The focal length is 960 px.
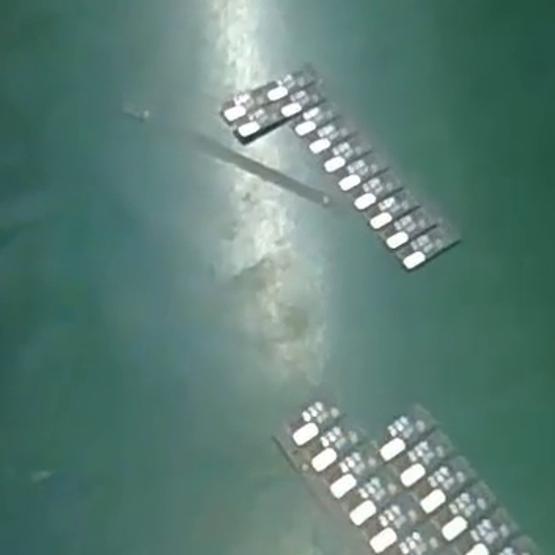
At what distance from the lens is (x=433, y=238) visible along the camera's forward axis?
0.349m

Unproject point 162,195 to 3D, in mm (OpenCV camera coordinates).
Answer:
(-42, -31, 357)

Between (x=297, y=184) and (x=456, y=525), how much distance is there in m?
0.135

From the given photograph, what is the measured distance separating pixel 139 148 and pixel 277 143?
0.053 meters

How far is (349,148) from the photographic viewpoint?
0.368 metres

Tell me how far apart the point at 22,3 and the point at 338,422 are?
22.7 cm

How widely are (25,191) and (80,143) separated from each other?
27 mm

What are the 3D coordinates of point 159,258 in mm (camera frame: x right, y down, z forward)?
(-42, -7, 346)

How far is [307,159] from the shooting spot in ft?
1.205

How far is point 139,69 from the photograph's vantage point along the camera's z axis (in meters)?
0.389

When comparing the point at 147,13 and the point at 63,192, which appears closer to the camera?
the point at 63,192

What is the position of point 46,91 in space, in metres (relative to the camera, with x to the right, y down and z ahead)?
(-0.092, -0.074, 0.384)

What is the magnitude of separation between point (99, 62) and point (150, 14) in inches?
1.30

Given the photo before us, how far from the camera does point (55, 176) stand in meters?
0.363

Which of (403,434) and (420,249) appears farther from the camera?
(420,249)

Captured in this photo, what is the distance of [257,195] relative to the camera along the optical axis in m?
0.358

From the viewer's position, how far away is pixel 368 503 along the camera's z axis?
1.002 ft

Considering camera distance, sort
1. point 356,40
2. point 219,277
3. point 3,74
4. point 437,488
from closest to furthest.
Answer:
point 437,488 → point 219,277 → point 3,74 → point 356,40

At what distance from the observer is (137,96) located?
0.379 meters

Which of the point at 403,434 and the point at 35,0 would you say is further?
the point at 35,0

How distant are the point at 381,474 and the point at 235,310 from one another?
0.074 metres

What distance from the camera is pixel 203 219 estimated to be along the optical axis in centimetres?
35.4

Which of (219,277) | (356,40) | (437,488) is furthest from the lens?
(356,40)
